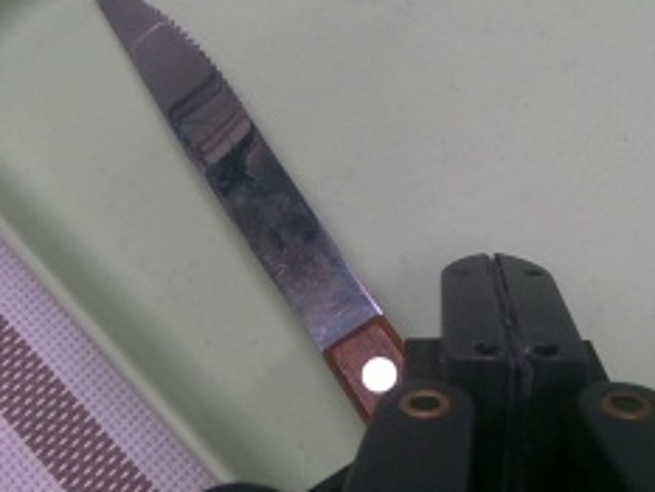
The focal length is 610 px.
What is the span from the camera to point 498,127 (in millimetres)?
129

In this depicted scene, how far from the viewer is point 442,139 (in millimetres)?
130

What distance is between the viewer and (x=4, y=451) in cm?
12.2

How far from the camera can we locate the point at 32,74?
0.15 m

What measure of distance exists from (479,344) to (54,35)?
129 millimetres

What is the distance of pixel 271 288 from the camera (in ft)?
0.41

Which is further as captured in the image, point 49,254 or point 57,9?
point 57,9

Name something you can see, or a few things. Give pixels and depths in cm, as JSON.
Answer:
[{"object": "wooden-handled steel knife", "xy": [240, 175], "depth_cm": 13.3}]

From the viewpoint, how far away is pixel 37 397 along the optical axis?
12.5cm

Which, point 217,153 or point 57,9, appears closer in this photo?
point 217,153

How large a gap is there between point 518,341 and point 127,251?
0.278 ft

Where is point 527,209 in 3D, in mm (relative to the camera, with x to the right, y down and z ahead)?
(41, -8, 121)

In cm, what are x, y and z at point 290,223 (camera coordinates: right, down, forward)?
(-0.7, -0.4, 12.6)

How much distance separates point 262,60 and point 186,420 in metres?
0.08

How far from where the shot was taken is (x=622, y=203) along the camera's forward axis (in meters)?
0.12

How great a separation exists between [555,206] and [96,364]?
9.6 centimetres

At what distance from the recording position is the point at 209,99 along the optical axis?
142 mm

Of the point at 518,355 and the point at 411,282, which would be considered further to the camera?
the point at 411,282
